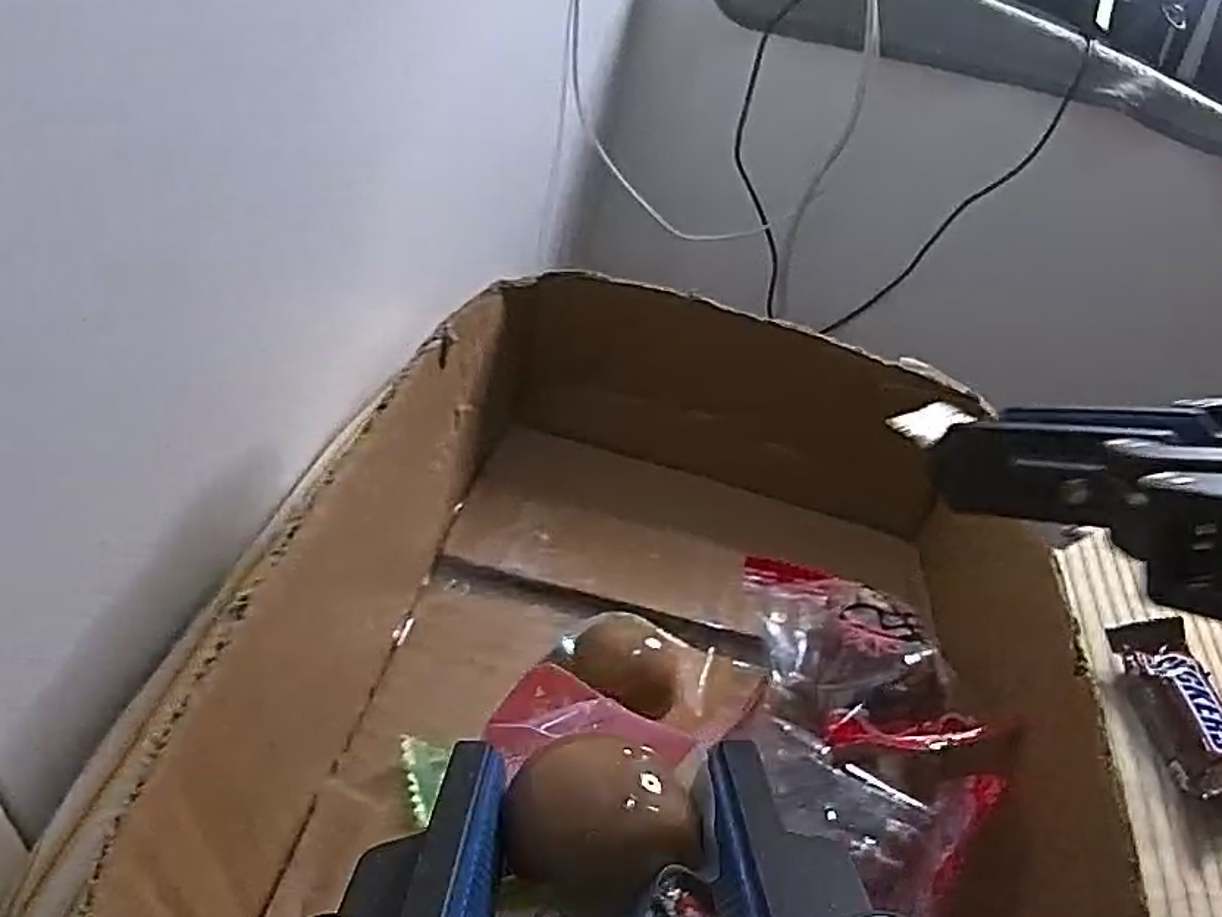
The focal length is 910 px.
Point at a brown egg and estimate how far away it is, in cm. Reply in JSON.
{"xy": [594, 816], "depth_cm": 10.8}
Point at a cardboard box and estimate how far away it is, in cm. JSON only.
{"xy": [586, 444], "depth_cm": 31.5}
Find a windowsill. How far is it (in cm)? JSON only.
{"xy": [945, 27], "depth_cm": 52.8}
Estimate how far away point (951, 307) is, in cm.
65.2
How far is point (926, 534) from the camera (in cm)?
30.6
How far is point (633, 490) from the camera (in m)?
0.30
